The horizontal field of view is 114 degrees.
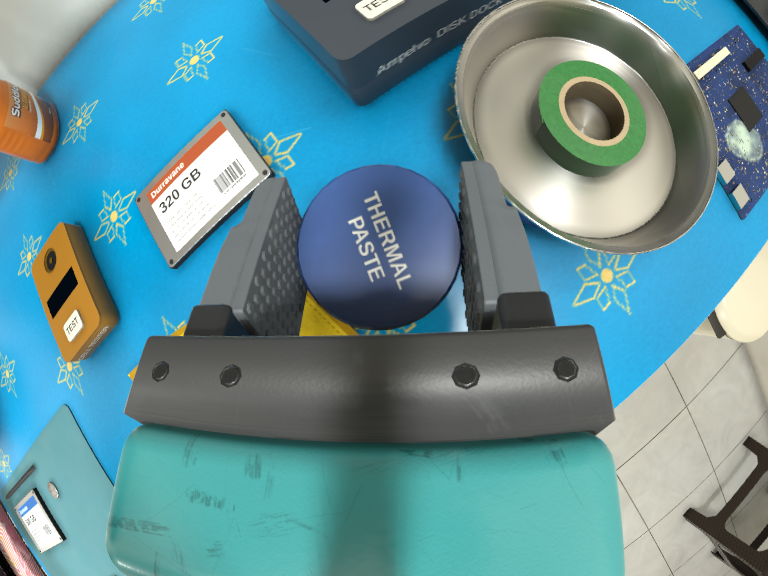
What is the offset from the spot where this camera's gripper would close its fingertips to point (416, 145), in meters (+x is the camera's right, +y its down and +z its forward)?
(0.022, -0.063, 0.101)

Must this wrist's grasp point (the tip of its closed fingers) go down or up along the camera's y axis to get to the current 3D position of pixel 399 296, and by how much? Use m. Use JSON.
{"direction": "down", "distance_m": 0.029}

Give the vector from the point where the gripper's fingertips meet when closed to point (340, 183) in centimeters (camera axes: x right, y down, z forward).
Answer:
(-1.2, -0.8, -0.6)

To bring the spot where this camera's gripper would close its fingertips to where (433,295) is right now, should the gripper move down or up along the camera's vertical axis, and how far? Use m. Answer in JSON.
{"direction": "down", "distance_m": 0.028}

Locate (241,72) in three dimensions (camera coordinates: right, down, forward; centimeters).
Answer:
(-10.8, -16.3, 24.7)

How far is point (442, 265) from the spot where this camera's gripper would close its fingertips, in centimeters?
3.0

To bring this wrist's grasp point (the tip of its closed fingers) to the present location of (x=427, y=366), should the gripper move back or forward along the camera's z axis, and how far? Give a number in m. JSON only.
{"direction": "back", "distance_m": 0.064}

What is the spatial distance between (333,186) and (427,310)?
5.0cm

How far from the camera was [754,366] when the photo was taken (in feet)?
2.713

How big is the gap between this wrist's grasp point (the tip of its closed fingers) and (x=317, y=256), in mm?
26

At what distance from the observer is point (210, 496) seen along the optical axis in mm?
53

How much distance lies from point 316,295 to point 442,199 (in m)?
0.050

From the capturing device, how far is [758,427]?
827 mm

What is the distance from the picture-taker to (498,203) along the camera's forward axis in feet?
0.316

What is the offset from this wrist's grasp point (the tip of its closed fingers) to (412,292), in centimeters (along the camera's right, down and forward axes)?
(1.1, 2.7, -1.0)

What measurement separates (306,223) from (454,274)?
5.0 cm

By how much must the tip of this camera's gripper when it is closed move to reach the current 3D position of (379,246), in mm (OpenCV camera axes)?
(0, 13, -8)

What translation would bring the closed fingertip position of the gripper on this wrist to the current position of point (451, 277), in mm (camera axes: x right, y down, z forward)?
(23, 23, -11)

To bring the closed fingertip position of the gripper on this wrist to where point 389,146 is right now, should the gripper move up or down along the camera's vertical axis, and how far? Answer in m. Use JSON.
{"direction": "up", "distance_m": 0.063}

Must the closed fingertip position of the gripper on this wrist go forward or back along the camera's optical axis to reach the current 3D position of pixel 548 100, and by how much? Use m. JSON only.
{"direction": "forward", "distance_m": 0.036}
